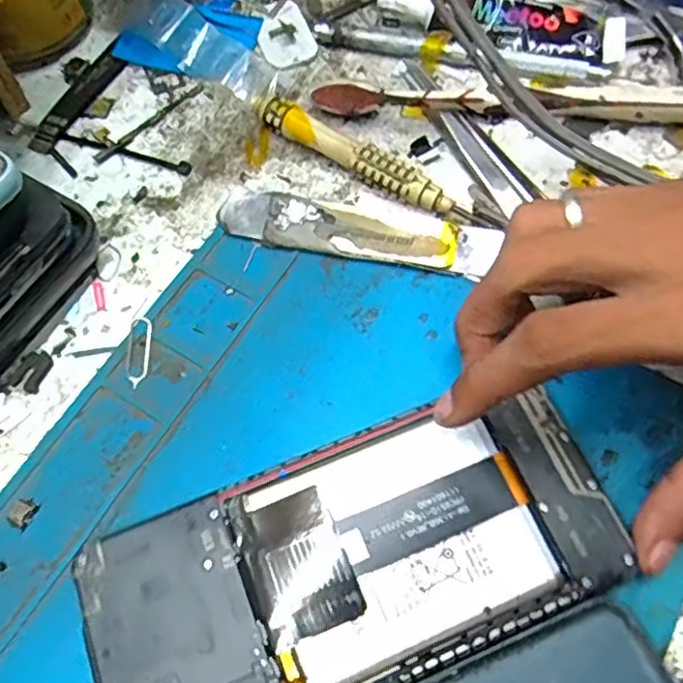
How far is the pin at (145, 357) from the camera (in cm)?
22.7
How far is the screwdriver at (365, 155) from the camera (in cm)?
25.6
